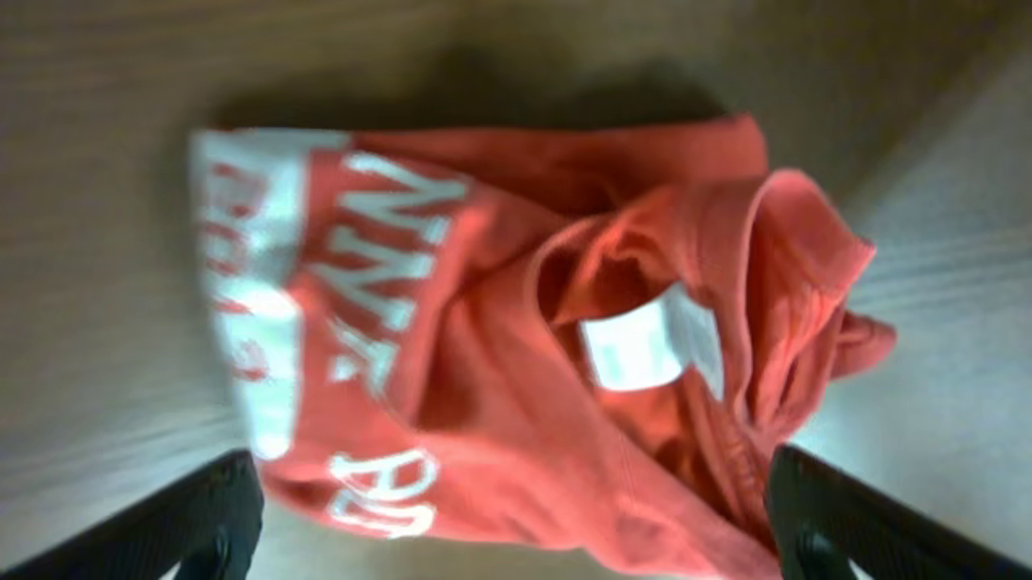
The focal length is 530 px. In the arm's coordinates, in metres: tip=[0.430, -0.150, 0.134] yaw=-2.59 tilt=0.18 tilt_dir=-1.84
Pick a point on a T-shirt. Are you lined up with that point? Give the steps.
T-shirt: at (539, 331)
Where the gripper would land: (478, 290)
Offset right in the image ≈ 0.021 m
Offset up in the image ≈ -0.012 m
Image right, in the arm's axes = (cos(yaw), sin(yaw)) = (cos(-2.59), sin(-2.59)) = (-0.852, -0.524)
Image up, in the arm's axes = (-sin(yaw), cos(yaw)) = (0.524, -0.852)
Move = offset right * image right + offset up * image up = 0.021 * (-0.852, -0.524) + (-0.012) * (0.524, -0.852) = (-0.024, -0.001) m
New position = tip + move = (0.430, -0.150) + (-0.024, -0.001) = (0.406, -0.151) m
Distance to move = sqrt((-0.024)^2 + (-0.001)^2) = 0.024 m
Lined up (within 0.02 m)? 0.024 >= 0.02, so no
